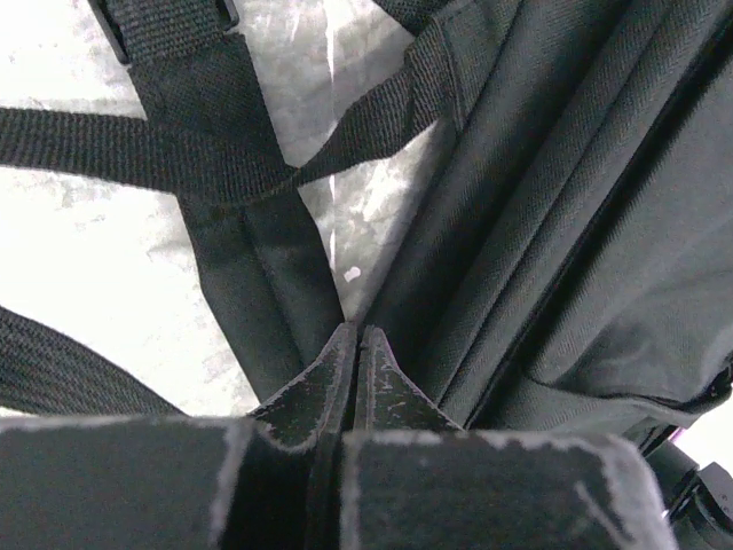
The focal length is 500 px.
point x=578, y=295 z distance from camera:
6.6 in.
point x=278, y=235 distance to camera:
6.4 in.
distance from camera to point x=250, y=386:
8.0 in.
closest to lens, point x=223, y=123 or point x=611, y=296:
Point x=223, y=123.
camera depth of point x=483, y=257:
6.4 in.
depth at point x=481, y=362:
6.7 in.
real distance point x=578, y=295 to point x=483, y=257:
1.5 in.
